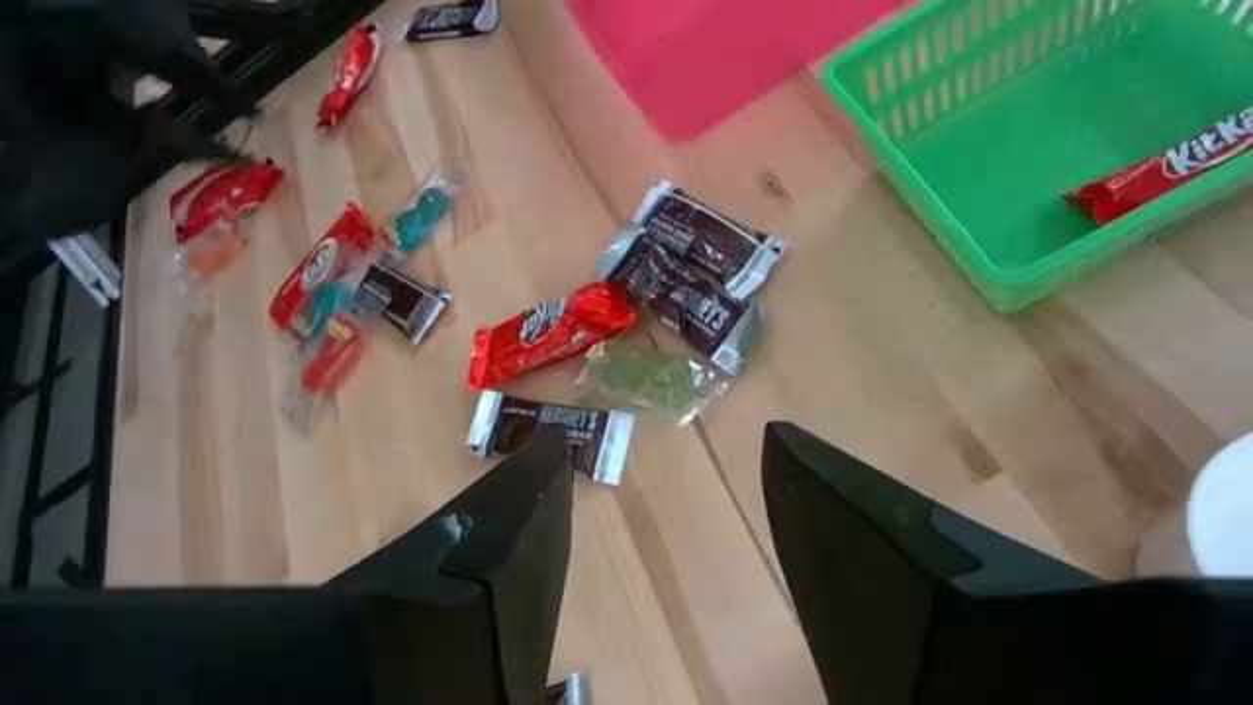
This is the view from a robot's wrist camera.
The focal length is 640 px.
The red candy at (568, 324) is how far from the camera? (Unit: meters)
~0.288m
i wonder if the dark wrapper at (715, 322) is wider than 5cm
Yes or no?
No
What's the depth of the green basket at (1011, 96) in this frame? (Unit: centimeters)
~25.9cm
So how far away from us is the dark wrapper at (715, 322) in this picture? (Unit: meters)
~0.267m
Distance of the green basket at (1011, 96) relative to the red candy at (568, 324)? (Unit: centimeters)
~20.7cm
